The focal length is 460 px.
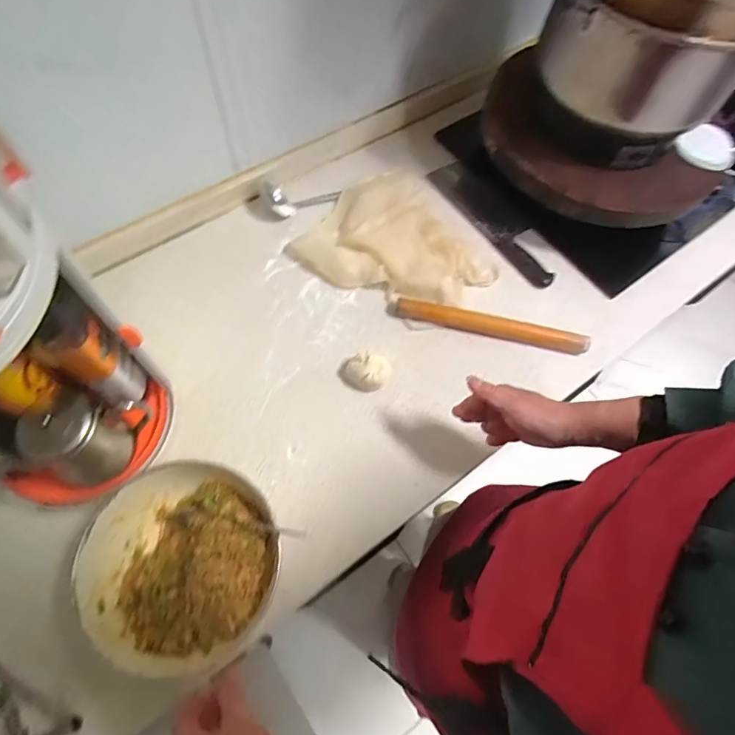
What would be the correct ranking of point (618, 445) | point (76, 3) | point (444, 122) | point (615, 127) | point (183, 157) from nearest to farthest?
point (618, 445)
point (76, 3)
point (615, 127)
point (183, 157)
point (444, 122)

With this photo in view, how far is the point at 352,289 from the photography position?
70.3cm

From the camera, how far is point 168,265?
728 mm

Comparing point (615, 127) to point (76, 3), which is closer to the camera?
point (76, 3)

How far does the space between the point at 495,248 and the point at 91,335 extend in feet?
1.877

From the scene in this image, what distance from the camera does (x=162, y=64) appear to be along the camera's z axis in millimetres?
562

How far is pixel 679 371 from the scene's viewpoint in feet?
4.794

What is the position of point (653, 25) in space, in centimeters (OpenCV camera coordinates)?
(29.1, -34.8, 47.2)

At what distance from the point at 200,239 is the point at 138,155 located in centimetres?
13.8

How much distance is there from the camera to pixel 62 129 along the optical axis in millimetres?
620

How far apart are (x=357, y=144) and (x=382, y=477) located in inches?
25.09

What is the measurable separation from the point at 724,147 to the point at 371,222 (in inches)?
20.37

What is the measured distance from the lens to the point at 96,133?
632 mm

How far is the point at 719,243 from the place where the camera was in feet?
2.305

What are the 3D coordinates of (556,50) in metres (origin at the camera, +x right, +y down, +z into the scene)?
(0.247, -0.413, 0.605)

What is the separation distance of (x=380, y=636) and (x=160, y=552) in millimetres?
820

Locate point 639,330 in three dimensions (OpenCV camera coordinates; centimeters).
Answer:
(40.0, -5.5, 67.6)

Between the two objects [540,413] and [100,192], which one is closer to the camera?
[540,413]

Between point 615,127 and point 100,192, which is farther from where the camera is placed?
point 100,192

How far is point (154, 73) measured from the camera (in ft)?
1.876

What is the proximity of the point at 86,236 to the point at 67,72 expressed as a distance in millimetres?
230

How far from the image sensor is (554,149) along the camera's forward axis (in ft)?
2.120

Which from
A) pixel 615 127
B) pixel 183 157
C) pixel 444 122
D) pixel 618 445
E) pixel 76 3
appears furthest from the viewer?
pixel 444 122
